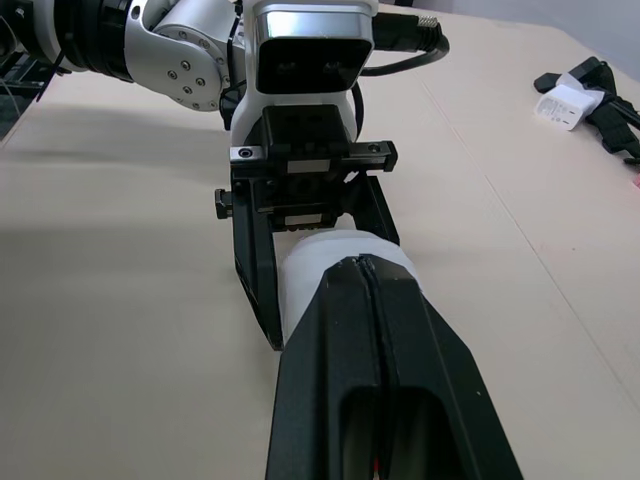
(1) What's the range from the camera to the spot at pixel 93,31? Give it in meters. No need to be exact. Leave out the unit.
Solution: 0.23
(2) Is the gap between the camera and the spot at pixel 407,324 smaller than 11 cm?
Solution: Yep.
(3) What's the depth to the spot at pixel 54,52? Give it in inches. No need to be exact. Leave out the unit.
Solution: 10
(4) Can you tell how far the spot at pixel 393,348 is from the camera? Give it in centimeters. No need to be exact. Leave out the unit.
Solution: 6
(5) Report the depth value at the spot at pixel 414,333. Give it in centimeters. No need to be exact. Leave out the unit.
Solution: 6
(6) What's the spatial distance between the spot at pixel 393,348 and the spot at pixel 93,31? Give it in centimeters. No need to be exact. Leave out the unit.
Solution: 27
